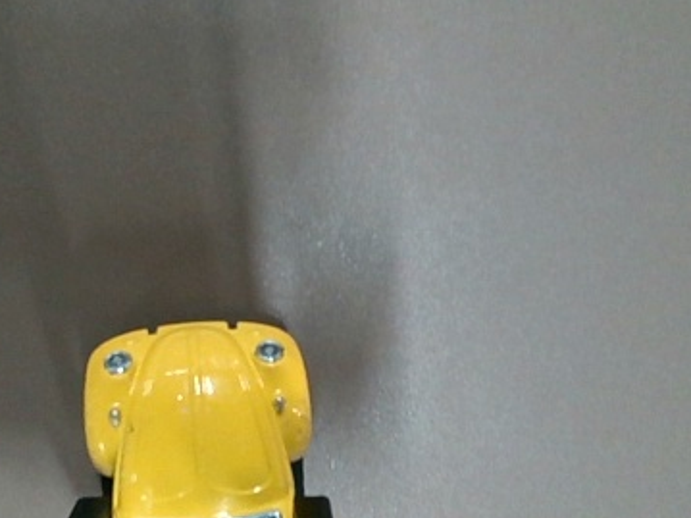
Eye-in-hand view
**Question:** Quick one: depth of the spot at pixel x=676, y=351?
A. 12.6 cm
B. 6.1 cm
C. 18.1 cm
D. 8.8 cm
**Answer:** C

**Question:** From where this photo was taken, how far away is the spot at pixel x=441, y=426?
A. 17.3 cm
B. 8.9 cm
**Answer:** A

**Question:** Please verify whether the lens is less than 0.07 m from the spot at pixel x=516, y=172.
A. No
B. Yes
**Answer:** A

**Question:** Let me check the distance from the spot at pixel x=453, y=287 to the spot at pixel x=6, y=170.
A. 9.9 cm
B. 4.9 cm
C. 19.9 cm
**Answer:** A

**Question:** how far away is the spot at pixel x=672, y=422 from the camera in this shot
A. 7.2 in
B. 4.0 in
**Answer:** A

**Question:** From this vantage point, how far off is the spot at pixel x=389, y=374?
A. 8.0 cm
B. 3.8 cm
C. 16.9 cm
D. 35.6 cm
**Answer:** C

